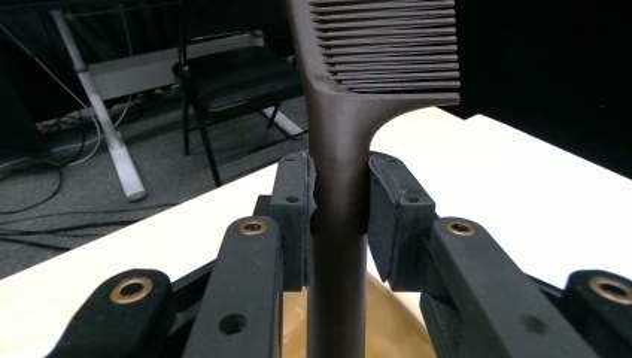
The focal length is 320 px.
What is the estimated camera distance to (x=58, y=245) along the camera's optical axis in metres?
1.10

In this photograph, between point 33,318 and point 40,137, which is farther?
point 40,137

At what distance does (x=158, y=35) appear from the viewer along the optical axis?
1.53 m

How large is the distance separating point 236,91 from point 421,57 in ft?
3.27

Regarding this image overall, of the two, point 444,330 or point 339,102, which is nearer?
point 444,330

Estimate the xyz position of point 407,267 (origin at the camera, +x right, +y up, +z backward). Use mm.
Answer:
(24, -23, -83)

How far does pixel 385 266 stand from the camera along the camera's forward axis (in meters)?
0.09

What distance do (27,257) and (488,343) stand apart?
142.6cm

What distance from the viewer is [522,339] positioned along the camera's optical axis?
0.05 m

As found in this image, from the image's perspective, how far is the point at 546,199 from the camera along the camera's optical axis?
1.157 ft

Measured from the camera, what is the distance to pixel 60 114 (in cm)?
150.9

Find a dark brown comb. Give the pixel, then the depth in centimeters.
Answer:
(339,140), 9.8 centimeters

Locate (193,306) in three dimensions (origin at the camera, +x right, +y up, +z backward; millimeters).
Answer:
(-27, -28, -70)

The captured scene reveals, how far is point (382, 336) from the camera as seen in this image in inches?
6.70

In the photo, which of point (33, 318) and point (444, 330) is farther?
point (33, 318)

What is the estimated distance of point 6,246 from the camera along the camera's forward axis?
1087 millimetres

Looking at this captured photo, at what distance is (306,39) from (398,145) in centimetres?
36.2
